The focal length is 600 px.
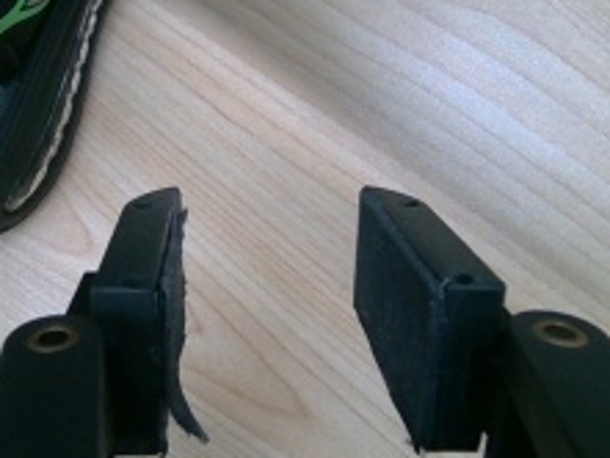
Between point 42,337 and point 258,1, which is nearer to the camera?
point 42,337

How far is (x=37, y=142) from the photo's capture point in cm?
14.6

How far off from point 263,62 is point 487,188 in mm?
76

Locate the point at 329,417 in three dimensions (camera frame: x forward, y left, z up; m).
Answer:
(0.182, -0.007, -0.055)

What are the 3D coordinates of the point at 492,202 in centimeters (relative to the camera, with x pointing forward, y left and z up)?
(18.5, -5.4, 0.8)

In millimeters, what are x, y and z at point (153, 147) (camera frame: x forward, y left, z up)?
(172, 45, 24)

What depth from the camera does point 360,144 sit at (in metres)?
0.180

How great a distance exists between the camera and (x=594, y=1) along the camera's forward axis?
0.187m

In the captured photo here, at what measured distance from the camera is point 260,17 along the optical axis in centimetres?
17.5

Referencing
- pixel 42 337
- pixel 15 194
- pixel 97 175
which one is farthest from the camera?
pixel 97 175

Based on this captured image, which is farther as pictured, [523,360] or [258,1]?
[258,1]

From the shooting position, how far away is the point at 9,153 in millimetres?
140

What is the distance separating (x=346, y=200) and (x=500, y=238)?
4.7 cm

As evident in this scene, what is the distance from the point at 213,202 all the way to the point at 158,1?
0.062 meters

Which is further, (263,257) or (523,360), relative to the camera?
(263,257)

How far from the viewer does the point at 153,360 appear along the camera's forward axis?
7.4cm

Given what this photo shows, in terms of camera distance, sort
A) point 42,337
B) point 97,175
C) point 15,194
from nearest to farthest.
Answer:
1. point 42,337
2. point 15,194
3. point 97,175

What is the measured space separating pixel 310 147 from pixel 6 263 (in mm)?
96

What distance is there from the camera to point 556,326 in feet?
0.251

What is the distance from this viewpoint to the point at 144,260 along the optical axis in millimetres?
78

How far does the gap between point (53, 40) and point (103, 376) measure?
108 millimetres

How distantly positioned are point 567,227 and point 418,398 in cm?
12.7

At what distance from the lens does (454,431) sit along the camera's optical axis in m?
0.080
